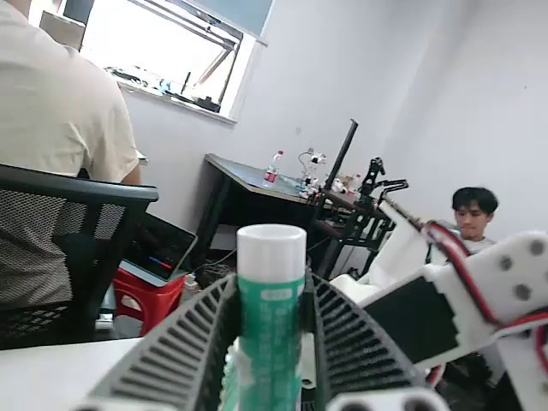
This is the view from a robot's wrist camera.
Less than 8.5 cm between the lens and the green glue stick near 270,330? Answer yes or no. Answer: no
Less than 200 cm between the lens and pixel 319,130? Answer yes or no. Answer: no
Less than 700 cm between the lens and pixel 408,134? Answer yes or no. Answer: yes
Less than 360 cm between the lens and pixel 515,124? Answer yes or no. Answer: yes
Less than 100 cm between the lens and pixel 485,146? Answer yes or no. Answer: no
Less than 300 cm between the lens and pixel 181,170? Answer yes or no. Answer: yes
